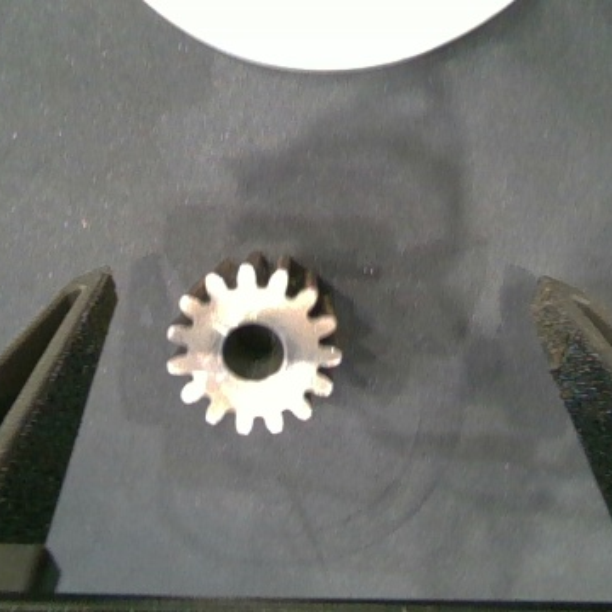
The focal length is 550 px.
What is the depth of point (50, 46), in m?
0.141
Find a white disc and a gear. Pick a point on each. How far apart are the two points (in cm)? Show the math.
White disc: pixel (301, 34), depth ≈ 13.2 cm
Gear: pixel (255, 325), depth ≈ 13.9 cm
Difference in the image plane ≈ 7.1 cm
Depth difference = 13.9 - 13.2 = 0.7 cm
Total distance = √(difference in the image plane² + depth difference²) = √(7.1² + 0.7²) = 7.1 cm
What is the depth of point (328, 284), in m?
0.151
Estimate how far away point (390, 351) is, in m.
0.155
